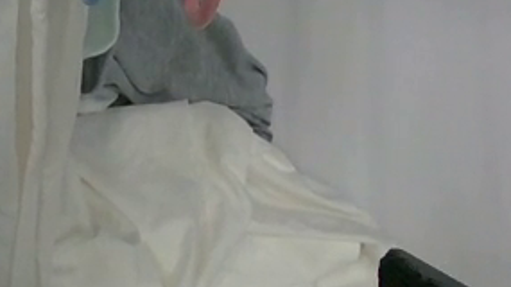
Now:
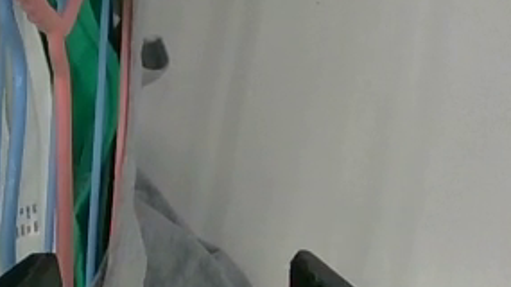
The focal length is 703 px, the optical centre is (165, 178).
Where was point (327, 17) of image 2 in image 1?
out of view
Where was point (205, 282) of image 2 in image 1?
out of view
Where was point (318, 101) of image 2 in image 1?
out of view
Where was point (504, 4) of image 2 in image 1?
out of view
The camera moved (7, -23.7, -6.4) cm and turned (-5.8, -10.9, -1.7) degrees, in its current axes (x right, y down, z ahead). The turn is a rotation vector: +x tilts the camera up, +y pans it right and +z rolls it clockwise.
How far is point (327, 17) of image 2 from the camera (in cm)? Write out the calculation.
Match in image 1: out of view, so can't triangulate
Estimated depth: about 62.6 cm
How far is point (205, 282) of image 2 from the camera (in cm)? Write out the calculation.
Match in image 1: out of view, so can't triangulate
Estimated depth: about 50.3 cm
